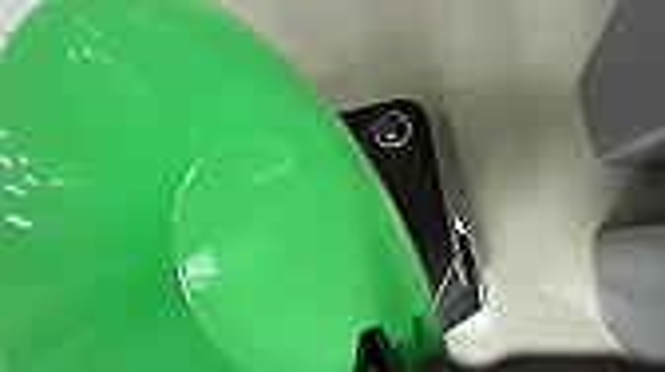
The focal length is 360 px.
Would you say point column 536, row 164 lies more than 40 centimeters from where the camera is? Yes.
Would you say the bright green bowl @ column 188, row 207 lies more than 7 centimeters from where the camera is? Yes.
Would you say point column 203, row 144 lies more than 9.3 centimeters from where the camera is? Yes.
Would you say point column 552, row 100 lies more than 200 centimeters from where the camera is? No.
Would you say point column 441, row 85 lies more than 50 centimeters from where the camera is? Yes.
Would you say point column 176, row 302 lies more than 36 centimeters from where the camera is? No.
